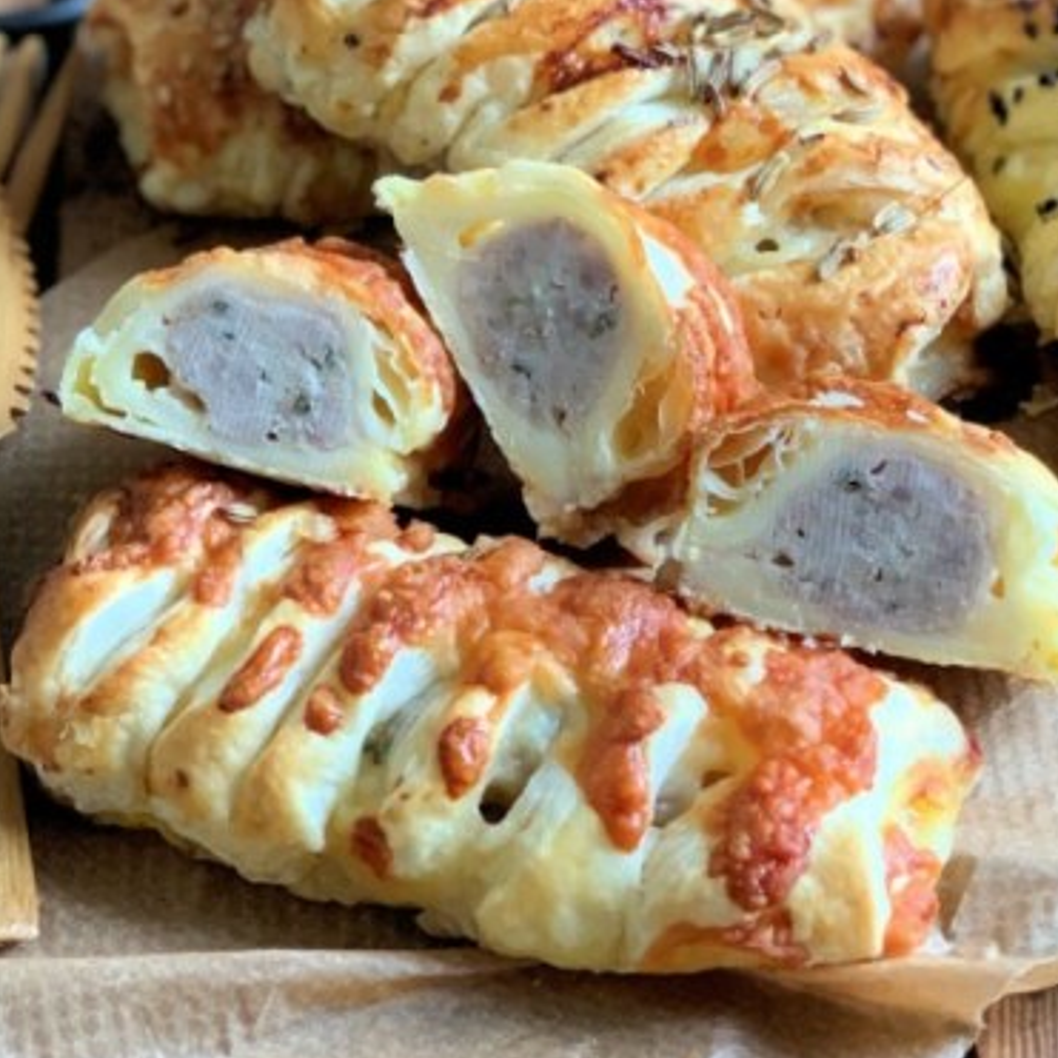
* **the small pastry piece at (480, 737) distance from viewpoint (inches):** 22
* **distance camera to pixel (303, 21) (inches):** 25
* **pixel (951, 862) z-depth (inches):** 23
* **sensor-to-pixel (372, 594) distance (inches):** 23
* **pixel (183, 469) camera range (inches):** 24
